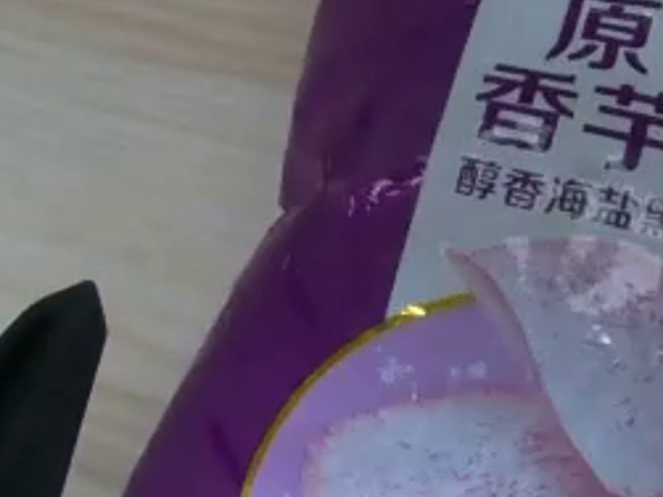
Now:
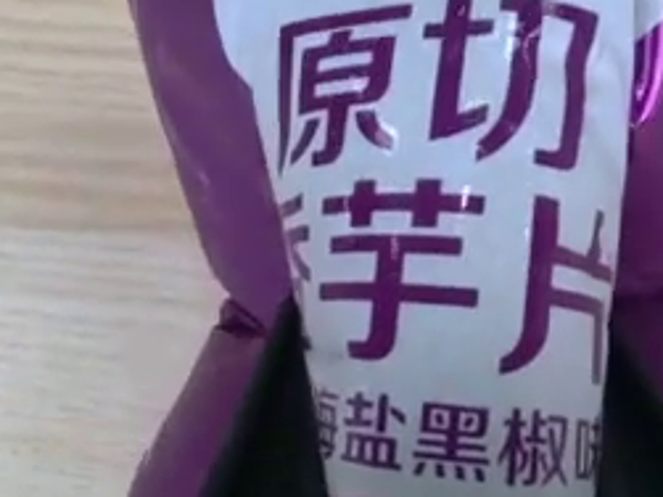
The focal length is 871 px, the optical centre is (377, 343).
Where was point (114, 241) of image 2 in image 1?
[214, 84]
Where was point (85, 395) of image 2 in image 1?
[174, 216]
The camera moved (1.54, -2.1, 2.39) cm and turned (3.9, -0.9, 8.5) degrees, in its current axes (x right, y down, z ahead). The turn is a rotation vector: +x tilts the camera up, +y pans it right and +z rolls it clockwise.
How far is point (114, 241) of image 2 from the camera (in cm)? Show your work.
Same point in image 1: (214, 84)
Lens distortion: small
Without the rotation = (214, 84) rotated by (-3.9, 0.9, -8.5) degrees = (199, 173)
Disparity in x = 199 - 114 = 85 px
Pixels from centre = 199 - 377 = -178 px
Depth = (focal length · move right - pixels from centre · move ahead) / disparity = (871 · 1.54 - (-178) · 2.39) / 85 = (1341.34 - (-425.42)) / 85 = 1766.76 / 85 = 20.8 cm
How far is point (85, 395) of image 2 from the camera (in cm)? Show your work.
Same point in image 1: (174, 216)
Lens distortion: small
Without the rotation = (174, 216) rotated by (-3.9, 0.9, -8.5) degrees = (178, 306)
Disparity in x = 178 - 85 = 93 px
Pixels from centre = 178 - 377 = -199 px
Depth = (focal length · move right - pixels from centre · move ahead) / disparity = (871 · 1.54 - (-199) · 2.39) / 93 = (1341.34 - (-475.61)) / 93 = 1816.95 / 93 = 19.5 cm
